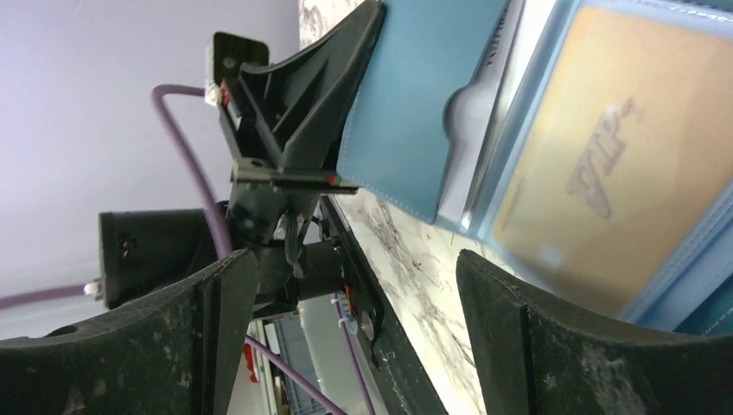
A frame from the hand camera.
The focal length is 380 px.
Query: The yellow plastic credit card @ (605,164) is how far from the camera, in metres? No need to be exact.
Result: 0.12 m.
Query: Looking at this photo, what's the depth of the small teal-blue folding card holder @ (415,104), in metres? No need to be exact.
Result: 0.16 m.
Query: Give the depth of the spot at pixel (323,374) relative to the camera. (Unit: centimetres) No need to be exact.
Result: 76 cm.
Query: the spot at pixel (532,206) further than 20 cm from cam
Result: No.
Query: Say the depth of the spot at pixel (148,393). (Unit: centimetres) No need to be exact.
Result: 8 cm.
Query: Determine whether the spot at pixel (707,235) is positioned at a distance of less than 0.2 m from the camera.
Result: Yes.
